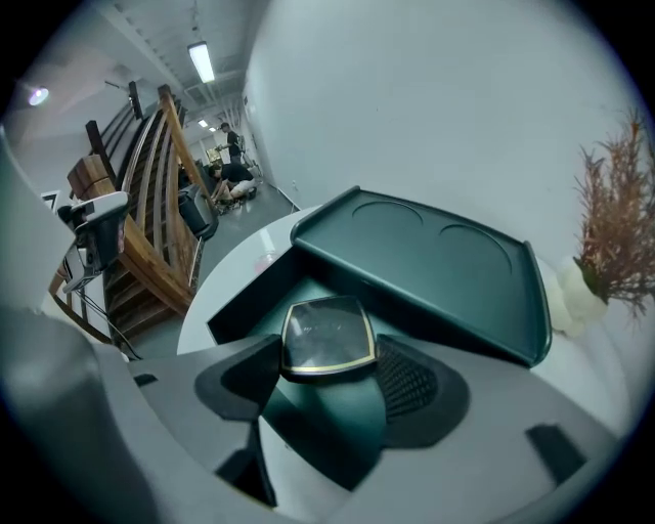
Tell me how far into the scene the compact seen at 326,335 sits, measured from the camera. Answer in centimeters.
About 10cm

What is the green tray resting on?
A white table.

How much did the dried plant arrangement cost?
I can't tell its price from the photo.

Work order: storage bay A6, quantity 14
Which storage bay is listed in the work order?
The storage bay listed is A6.

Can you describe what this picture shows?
A wide, rounded view shows a gripper holding a dark, square object with a gold-coloured rim over a green box or tray on a white table, with a wooden staircase and people in the background.

